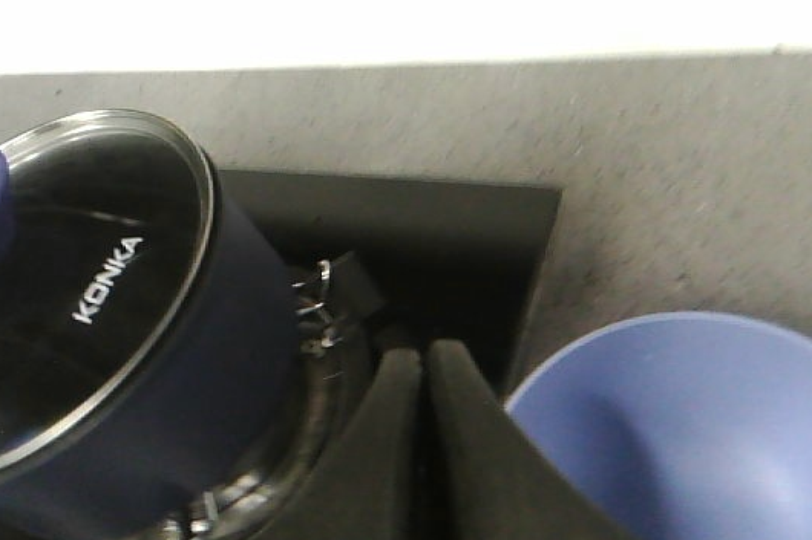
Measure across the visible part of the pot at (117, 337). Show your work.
Actual size ≈ 18.2 cm
Edge pixels: (114, 110), (114, 537)
Size in the image = 537 - 110 = 427 px
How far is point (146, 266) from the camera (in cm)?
27.0
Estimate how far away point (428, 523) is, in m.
0.085
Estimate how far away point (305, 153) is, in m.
0.525
